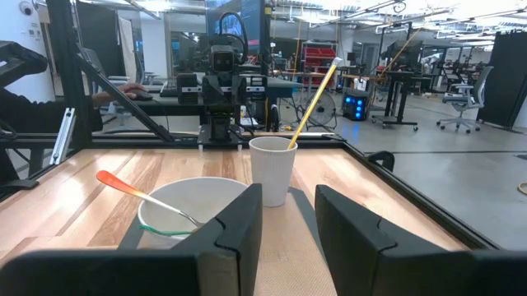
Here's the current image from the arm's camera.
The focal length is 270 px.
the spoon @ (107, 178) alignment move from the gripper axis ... 8.1 in to the left, 3.6 in down
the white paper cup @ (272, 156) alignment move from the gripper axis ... 0.1 in to the right, 4.1 in down
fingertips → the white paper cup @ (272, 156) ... 12.6 in
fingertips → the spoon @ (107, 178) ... 11.9 in
